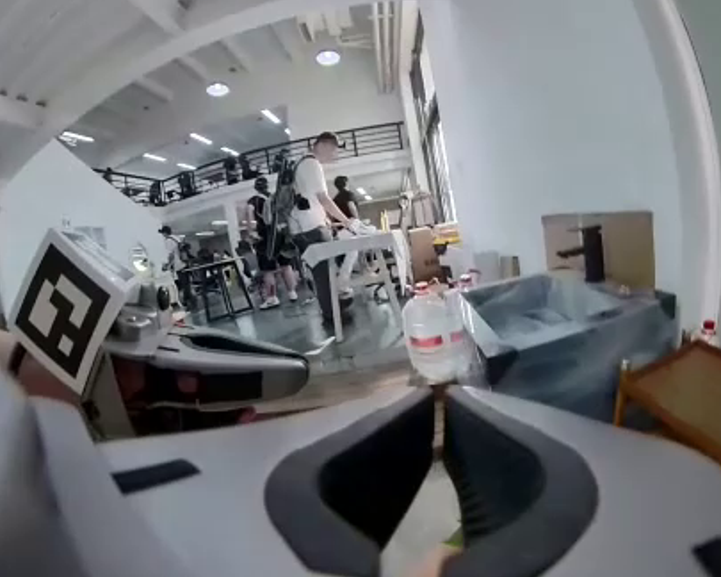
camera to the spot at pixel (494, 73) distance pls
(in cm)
About 109.9 cm.
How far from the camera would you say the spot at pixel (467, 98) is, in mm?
I'd estimate 1637 mm.
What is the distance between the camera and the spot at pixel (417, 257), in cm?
The spot at pixel (417, 257) sits about 323.3 cm away.
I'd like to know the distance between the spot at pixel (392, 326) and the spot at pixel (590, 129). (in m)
Looks like 1.898 m.
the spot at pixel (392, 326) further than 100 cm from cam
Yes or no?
yes
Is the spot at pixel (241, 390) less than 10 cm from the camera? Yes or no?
no
